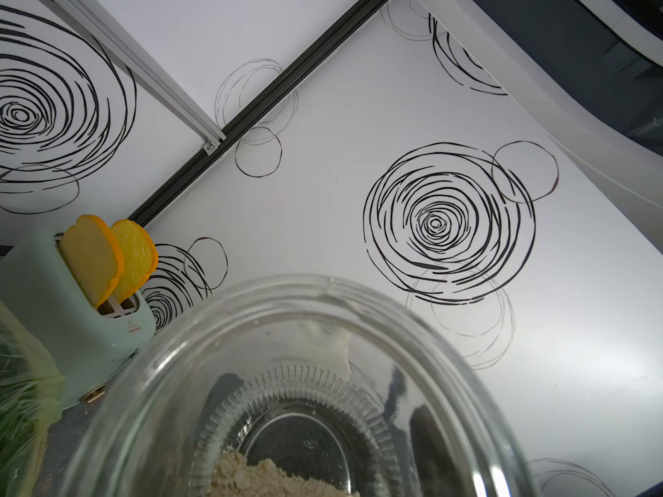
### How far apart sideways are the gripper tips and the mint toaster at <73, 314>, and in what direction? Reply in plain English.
Seen from the wrist camera, the mint toaster at <73, 314> is offset from the fingertips by 30.0 cm left.

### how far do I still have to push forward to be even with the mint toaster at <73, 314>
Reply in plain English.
Looking down the gripper's axis, the fingertips are behind the mint toaster at <73, 314> by 23.7 cm.

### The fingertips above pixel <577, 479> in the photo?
Yes.

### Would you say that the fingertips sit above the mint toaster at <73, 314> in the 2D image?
No.

